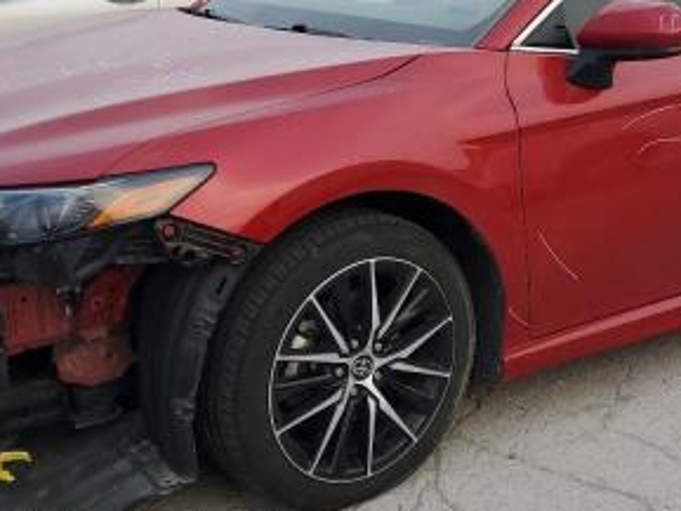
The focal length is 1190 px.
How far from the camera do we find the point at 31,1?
24.2 ft

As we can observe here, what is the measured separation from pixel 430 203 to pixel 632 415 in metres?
1.02

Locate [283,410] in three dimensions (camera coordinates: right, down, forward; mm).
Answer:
(-132, 371, 2895)

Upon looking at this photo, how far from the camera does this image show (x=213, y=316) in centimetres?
272

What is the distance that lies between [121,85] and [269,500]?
1.11 m

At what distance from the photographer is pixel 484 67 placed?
10.2ft

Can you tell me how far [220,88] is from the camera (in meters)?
2.93

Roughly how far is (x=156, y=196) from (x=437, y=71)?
2.78 feet

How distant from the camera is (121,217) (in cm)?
261

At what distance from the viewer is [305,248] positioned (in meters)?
2.80

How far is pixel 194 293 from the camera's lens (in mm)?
2718

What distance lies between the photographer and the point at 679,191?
3388 millimetres

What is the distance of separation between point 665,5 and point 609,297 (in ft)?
2.81

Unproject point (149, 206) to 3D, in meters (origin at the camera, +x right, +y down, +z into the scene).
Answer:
(-0.41, -0.11, 2.62)

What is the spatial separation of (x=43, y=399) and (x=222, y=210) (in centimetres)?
62

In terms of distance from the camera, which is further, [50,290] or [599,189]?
[599,189]

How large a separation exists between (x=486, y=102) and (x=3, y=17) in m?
4.92

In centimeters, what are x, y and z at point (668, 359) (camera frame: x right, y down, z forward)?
(110, 35, 393)

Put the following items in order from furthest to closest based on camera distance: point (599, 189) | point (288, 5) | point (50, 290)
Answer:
point (288, 5)
point (599, 189)
point (50, 290)

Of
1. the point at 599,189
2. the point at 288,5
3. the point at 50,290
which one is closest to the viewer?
the point at 50,290

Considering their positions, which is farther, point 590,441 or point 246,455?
point 590,441

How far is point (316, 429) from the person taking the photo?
9.72 feet
